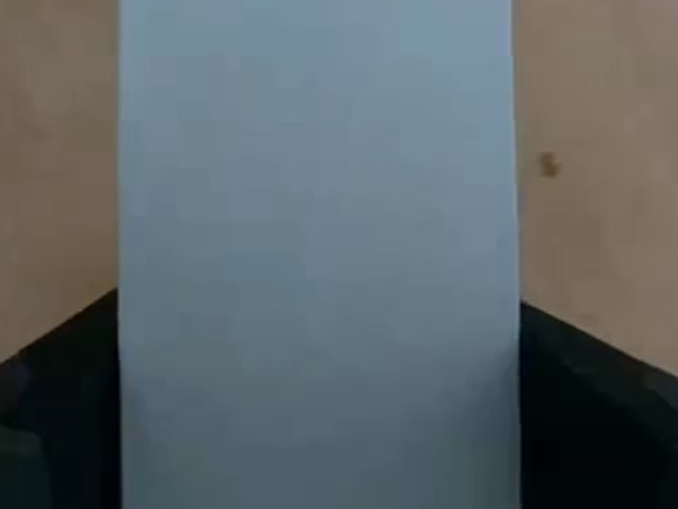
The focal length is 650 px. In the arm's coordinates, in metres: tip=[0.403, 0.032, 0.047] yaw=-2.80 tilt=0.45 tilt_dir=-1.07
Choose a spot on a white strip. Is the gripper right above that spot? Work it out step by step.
White strip: pixel (318, 168)
Spot straight below the gripper: (311, 304)
Error right in the image ≈ 0.000 m
Error up in the image ≈ 0.020 m
Image right, in the arm's axes = (cos(yaw), sin(yaw)) = (cos(-2.80), sin(-2.80)) = (-0.942, -0.335)
Image up, in the arm's axes = (-sin(yaw), cos(yaw)) = (0.335, -0.942)
Move = error right × image right + error up × image up = 0.000 × (-0.942, -0.335) + 0.020 × (0.335, -0.942) = (0.007, -0.019) m
Goal = tip + move = (0.403, 0.032) + (0.007, -0.019) = (0.410, 0.013) m
Distance to move = √(0.007² + (-0.019)²) = 0.02025 m
Lined up (within 0.02 m)? 0.02025 ≥ 0.02, so no
